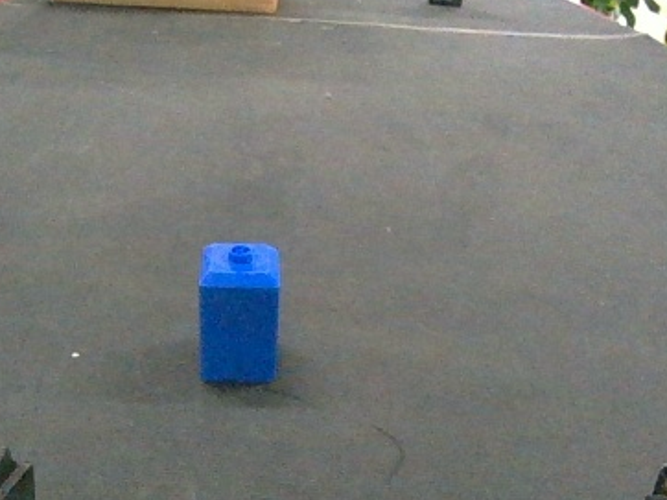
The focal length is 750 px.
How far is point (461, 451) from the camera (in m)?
0.410
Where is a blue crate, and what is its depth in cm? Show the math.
Pixel: (238, 272)
Endpoints: (240, 244), (240, 382)
Size in pixels = 382 − 244 = 138 px
Real size ≈ 8.3 cm
Distance = focal length × real size ÷ size in pixels = 750 × 8.3 ÷ 138 = 45.1 cm
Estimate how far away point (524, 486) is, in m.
0.390
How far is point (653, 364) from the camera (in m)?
0.492
